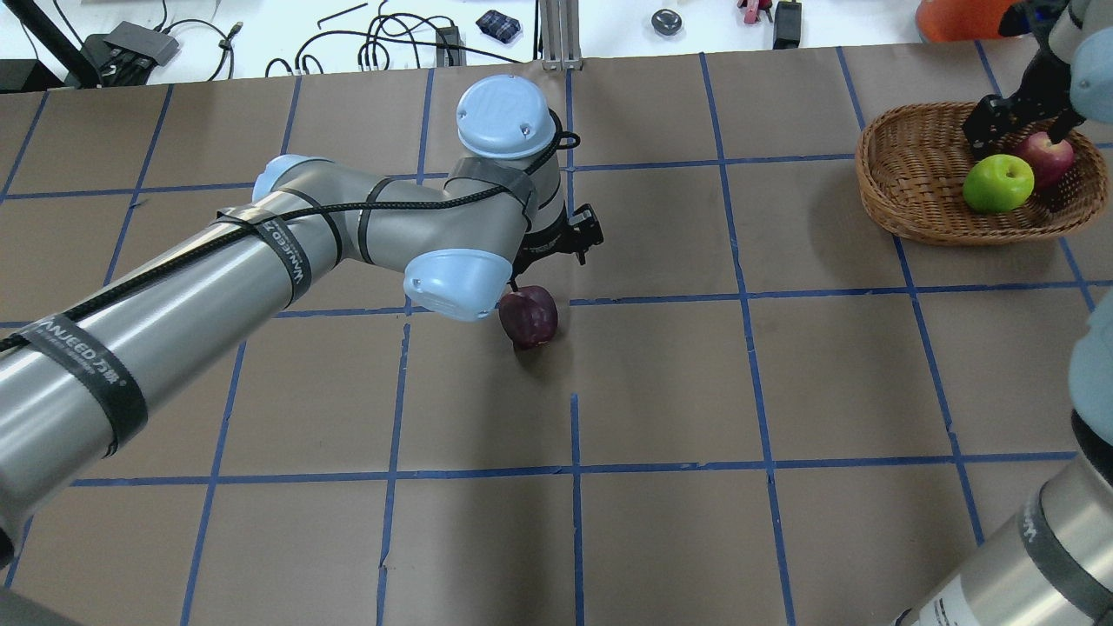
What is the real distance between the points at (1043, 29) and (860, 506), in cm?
56.4
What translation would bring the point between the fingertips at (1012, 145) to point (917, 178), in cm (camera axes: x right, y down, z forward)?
-4.0, 1.2, 13.8
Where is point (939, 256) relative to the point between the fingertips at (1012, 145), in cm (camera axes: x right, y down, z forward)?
-3.2, 13.2, 9.8
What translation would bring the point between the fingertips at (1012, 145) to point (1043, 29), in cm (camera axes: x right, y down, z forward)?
-7.2, -8.3, -14.0
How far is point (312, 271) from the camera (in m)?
0.45
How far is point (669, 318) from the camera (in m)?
0.86
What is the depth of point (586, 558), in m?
0.74
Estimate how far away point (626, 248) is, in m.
0.91
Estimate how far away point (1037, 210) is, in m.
0.89
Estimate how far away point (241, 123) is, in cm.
106.1
